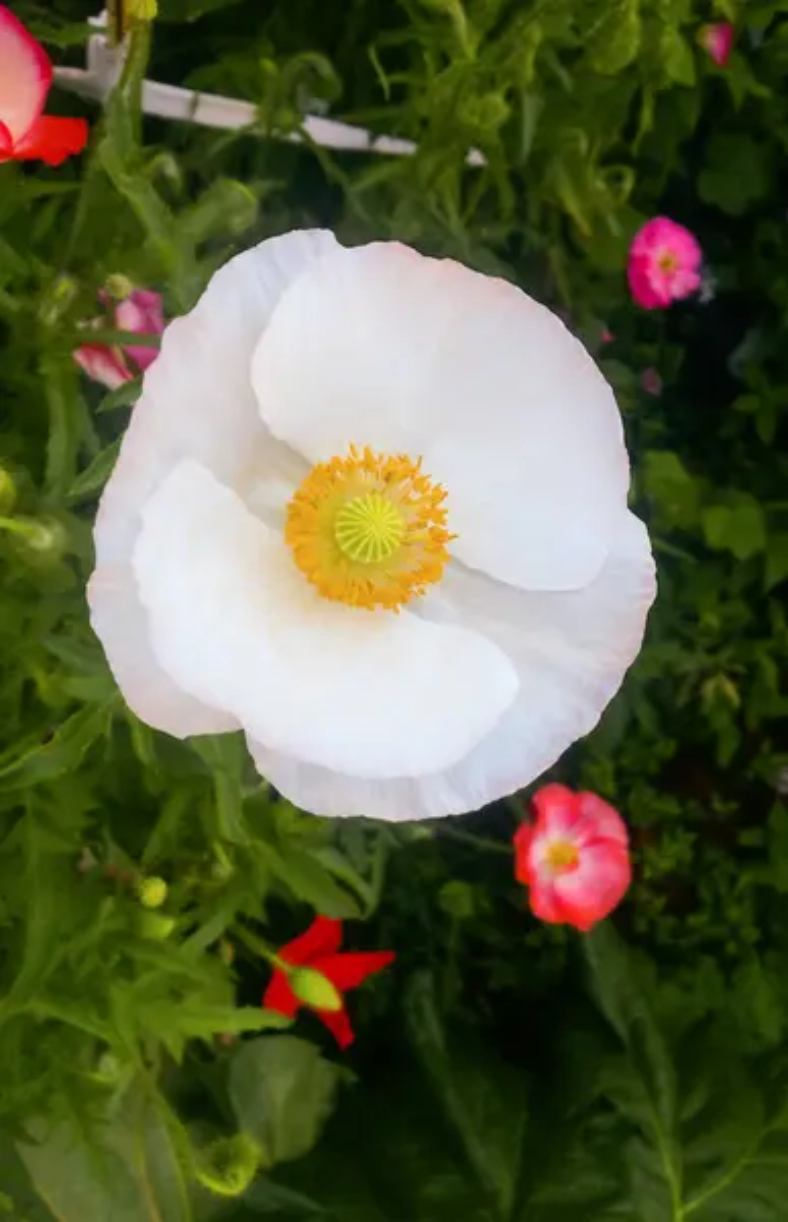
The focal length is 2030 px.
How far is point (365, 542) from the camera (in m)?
0.26
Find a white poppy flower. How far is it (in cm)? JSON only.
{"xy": [371, 530], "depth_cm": 26.1}
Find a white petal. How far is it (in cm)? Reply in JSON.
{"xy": [198, 430], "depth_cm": 25.1}
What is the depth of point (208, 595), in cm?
25.2
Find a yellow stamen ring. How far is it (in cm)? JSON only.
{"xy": [369, 530], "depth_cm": 26.0}
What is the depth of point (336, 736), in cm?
24.9
